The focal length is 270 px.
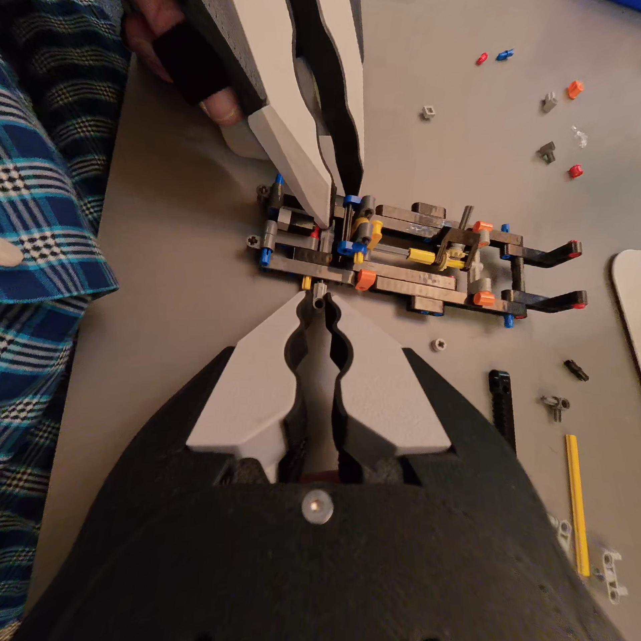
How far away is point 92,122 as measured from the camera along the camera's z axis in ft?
0.49

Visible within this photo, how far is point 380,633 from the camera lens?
3.7 cm

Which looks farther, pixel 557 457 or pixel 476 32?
pixel 476 32

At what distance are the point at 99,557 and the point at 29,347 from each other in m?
0.07

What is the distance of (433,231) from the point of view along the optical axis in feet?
0.55

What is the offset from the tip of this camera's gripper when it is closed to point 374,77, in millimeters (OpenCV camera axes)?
(42, -174, 57)

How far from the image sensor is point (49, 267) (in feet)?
0.26

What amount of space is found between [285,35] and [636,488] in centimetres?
31.1

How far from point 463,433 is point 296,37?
0.576 feet

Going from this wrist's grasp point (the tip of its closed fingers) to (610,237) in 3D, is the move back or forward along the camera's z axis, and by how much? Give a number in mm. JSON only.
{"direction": "forward", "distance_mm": 72}

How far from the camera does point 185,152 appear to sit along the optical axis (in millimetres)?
160

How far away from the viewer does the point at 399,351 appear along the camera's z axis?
93 millimetres

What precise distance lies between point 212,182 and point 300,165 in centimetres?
6.7

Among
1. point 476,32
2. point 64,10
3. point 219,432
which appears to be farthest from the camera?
point 476,32

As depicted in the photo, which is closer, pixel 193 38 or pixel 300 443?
pixel 193 38

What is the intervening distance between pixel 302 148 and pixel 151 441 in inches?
4.79

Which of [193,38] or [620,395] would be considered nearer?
[193,38]

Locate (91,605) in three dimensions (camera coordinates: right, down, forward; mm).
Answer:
(-33, 41, 39)

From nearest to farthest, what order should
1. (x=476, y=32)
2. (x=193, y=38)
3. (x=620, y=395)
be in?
(x=193, y=38)
(x=620, y=395)
(x=476, y=32)

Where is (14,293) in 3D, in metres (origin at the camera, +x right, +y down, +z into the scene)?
(-0.078, -0.007, 0.068)

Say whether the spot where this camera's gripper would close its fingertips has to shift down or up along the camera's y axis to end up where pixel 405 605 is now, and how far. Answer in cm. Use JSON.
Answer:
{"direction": "down", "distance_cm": 5.6}

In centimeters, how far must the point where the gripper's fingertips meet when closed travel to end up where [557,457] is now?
17.5

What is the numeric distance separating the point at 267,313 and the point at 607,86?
1.400 ft

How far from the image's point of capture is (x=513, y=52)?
248mm

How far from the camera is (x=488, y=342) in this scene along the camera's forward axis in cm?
17.5

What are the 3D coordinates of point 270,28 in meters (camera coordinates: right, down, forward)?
(-0.018, -0.106, 0.097)

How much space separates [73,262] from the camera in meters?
0.08
